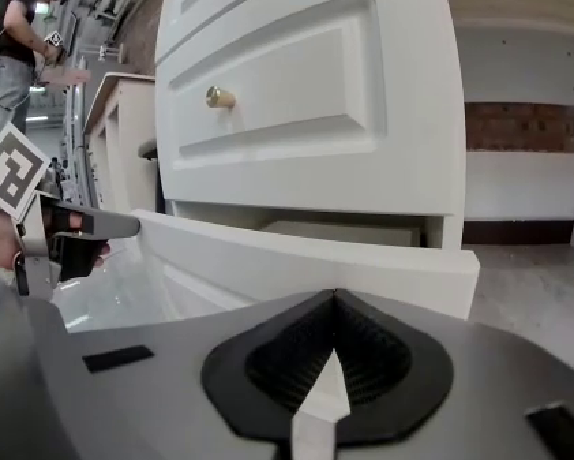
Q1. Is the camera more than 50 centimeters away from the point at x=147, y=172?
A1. yep

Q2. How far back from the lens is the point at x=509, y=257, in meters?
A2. around 0.420 meters

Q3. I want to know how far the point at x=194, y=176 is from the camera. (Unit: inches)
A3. around 9.9 inches

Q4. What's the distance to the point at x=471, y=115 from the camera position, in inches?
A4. around 16.6 inches

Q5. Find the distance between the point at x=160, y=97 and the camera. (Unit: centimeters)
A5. around 26.2 centimeters

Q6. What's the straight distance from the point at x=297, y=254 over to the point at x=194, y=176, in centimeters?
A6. around 19.5 centimeters

